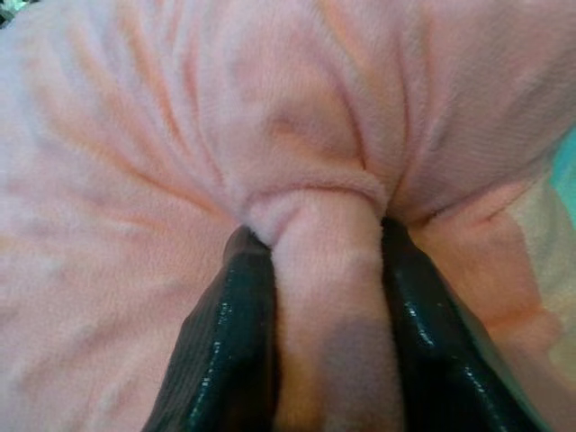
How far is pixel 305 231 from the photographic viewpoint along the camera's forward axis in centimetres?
6.8

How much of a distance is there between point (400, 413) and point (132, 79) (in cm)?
10.0

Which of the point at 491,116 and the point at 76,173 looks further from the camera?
the point at 76,173

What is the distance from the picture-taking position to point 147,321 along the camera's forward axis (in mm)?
98

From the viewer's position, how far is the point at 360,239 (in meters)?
0.07

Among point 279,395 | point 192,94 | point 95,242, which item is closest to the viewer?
point 279,395

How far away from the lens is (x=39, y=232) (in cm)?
11.1

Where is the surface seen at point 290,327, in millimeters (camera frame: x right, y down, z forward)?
(0, 20, 63)

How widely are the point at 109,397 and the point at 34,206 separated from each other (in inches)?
2.45

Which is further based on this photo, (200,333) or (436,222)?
(436,222)

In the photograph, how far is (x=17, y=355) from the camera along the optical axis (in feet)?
0.32

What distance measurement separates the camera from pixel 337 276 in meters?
0.06

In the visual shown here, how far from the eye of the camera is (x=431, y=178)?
8.9 cm

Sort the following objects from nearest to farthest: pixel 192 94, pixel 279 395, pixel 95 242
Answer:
1. pixel 279 395
2. pixel 192 94
3. pixel 95 242

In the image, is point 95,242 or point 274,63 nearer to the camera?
point 274,63

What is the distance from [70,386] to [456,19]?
4.84 inches

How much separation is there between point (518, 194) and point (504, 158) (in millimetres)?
14

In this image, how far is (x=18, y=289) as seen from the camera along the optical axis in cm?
10.6

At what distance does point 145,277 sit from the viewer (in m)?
0.10

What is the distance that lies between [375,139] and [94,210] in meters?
0.08

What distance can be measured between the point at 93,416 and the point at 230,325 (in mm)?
60

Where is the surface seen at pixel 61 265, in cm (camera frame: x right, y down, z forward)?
(-6.5, 1.6, 10.6)

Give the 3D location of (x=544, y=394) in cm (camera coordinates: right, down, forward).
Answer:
(5.6, 4.0, 8.1)
